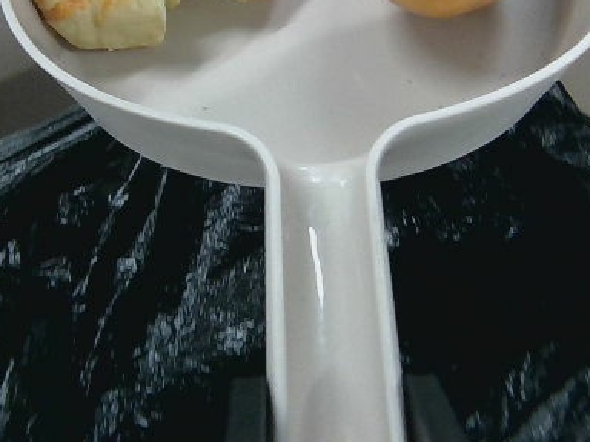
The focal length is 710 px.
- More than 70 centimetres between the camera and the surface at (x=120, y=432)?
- no
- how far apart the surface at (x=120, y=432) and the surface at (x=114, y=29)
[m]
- 0.215 metres
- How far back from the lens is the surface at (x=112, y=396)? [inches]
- 14.5 inches
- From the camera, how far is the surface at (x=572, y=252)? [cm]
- 41.2 centimetres
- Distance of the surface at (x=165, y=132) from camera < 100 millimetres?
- no
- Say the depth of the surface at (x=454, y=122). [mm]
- 185 millimetres
